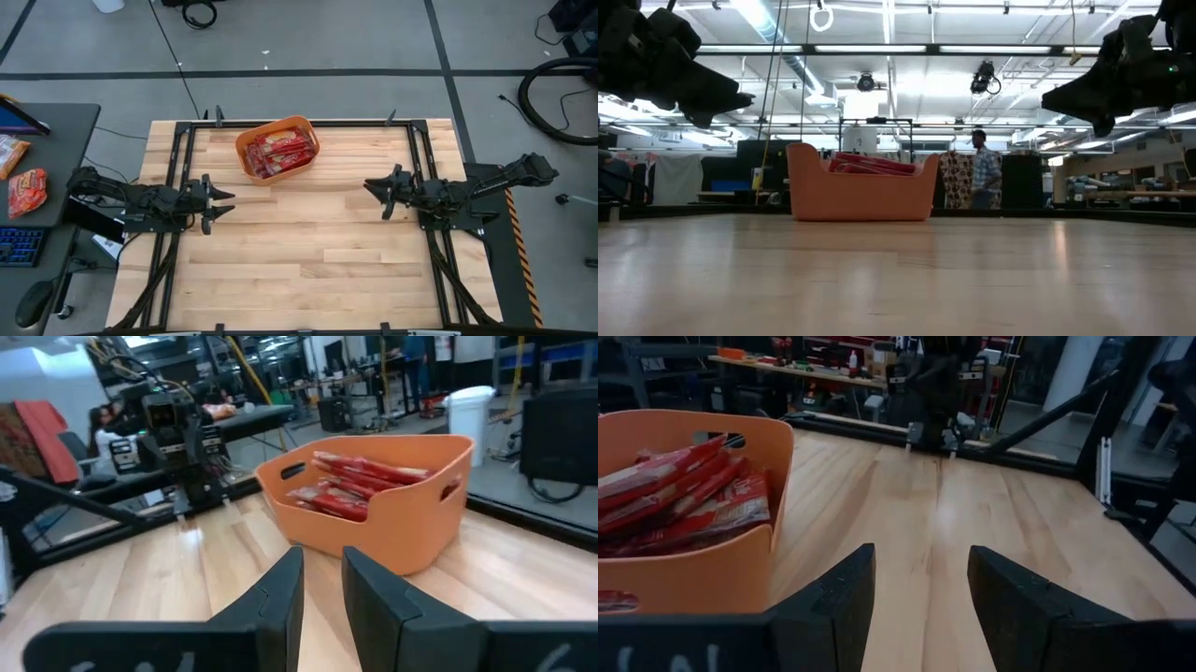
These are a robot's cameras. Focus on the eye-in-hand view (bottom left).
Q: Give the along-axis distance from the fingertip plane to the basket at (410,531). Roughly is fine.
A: Still 18 cm.
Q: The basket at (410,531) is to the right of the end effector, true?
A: yes
